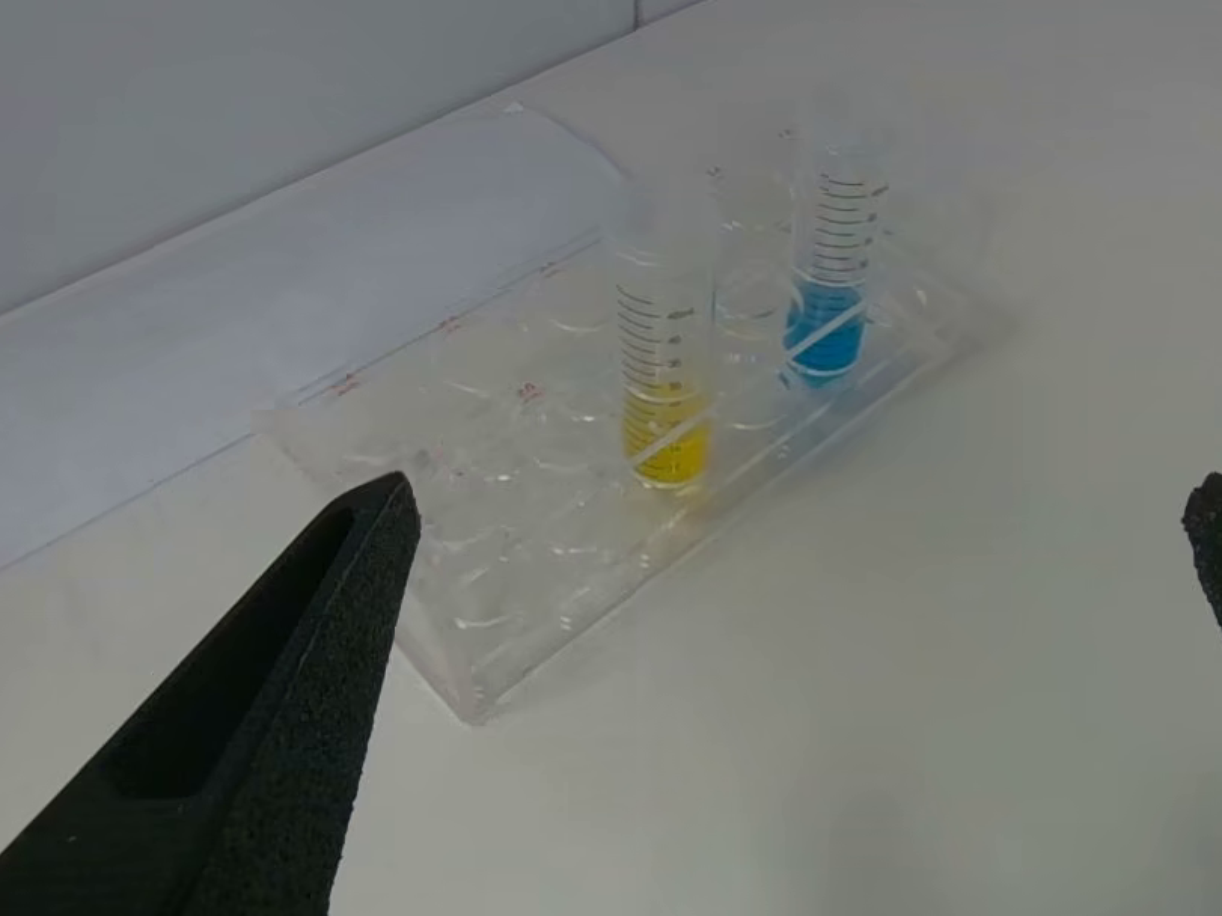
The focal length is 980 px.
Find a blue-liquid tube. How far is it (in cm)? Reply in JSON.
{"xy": [843, 152], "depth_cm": 27.6}
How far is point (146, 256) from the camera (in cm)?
39.7
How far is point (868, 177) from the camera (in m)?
0.282
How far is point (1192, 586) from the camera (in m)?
0.348
